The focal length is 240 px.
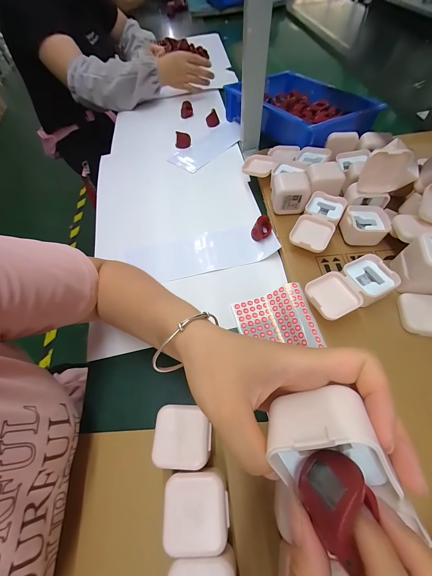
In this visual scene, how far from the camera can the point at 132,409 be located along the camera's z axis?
0.953 ft

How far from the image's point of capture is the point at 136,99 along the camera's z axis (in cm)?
71.2

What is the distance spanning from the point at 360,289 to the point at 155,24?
7.208 ft

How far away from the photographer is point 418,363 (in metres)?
0.28

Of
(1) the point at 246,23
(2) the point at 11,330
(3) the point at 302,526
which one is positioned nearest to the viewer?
(3) the point at 302,526

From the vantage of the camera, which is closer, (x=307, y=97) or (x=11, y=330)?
(x=11, y=330)

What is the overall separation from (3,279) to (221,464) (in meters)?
0.27

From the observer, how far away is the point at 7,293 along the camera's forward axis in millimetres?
184

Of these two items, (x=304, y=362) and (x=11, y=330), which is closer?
(x=304, y=362)

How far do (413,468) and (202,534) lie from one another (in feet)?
0.59

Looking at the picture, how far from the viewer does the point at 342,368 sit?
12.8 cm

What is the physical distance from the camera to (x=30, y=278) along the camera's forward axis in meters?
0.20

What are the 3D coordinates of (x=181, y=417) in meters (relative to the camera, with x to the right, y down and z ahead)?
(-0.035, 0.132, 0.242)

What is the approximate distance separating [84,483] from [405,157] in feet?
1.81

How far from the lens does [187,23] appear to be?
4.668ft

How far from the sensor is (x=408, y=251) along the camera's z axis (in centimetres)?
31.0

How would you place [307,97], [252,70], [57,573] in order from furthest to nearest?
1. [307,97]
2. [252,70]
3. [57,573]

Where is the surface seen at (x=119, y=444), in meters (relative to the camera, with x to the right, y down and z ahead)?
(-0.113, 0.183, 0.278)

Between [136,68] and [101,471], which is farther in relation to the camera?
[136,68]

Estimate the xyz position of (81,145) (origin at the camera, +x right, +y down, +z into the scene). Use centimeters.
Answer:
(-55.6, -58.8, 98.1)

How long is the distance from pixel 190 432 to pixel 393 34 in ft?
6.65

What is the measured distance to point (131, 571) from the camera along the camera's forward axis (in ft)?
0.74

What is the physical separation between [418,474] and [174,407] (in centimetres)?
19.9
